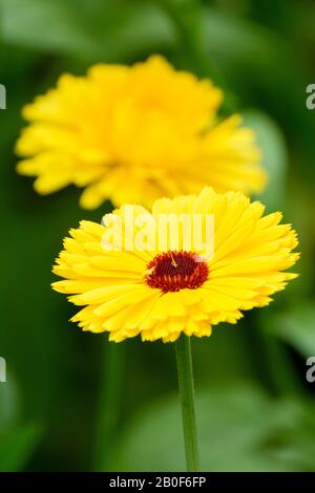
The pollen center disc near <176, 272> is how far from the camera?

32.2 centimeters

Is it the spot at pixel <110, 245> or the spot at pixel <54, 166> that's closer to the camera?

the spot at pixel <110, 245>

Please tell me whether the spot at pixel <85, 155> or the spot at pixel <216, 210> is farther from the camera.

the spot at pixel <85, 155>

